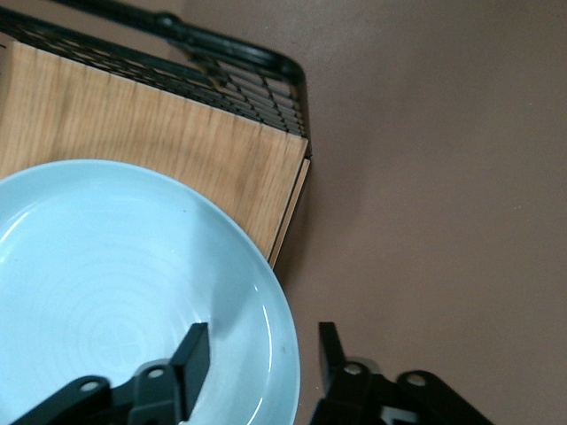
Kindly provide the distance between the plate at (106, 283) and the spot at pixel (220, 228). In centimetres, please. Looks like 6.6 centimetres.
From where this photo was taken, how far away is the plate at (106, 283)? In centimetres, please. 16.5 centimetres.
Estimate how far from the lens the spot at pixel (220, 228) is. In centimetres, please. It's 14.9 centimetres away.
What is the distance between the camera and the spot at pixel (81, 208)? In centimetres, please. Around 15.8 centimetres.
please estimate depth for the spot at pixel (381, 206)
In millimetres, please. Roughly 313 millimetres from the viewpoint.
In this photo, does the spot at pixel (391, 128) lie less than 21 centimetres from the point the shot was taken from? No
